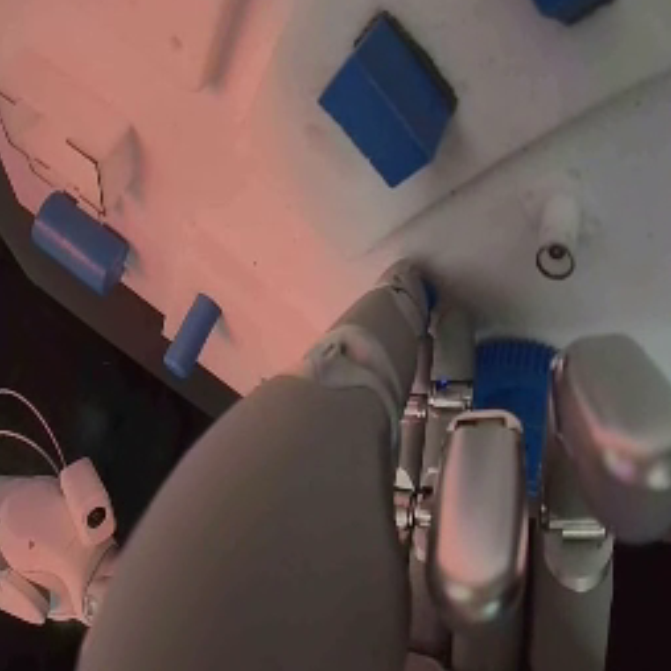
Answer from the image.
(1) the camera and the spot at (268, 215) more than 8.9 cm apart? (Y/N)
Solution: Y.
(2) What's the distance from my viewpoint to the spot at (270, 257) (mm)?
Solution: 159 mm.
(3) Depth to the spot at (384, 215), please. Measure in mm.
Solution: 107 mm.
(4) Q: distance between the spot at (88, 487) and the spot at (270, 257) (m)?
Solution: 0.223 m.
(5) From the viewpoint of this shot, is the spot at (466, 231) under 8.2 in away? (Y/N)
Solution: Y.
